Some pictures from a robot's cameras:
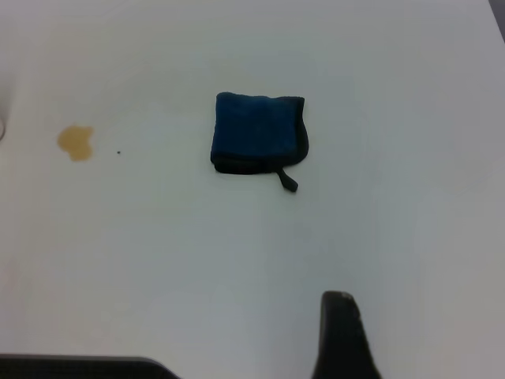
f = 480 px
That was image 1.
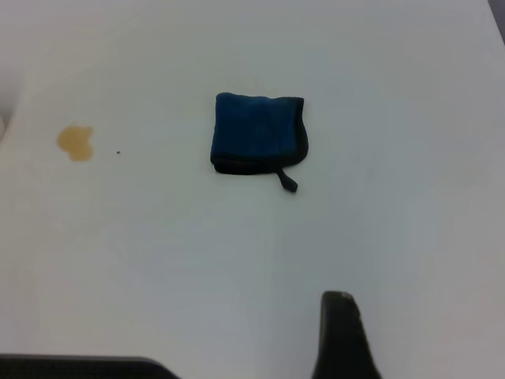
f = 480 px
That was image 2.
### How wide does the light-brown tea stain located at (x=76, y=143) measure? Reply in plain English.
I'd estimate 41 mm.

